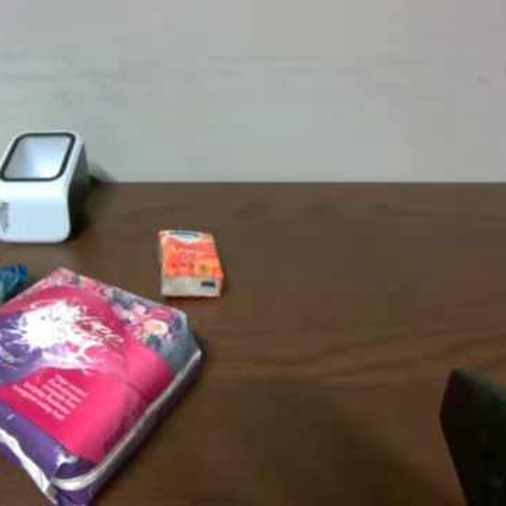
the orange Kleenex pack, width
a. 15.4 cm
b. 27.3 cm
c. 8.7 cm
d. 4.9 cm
d
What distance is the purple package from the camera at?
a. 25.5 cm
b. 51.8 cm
a
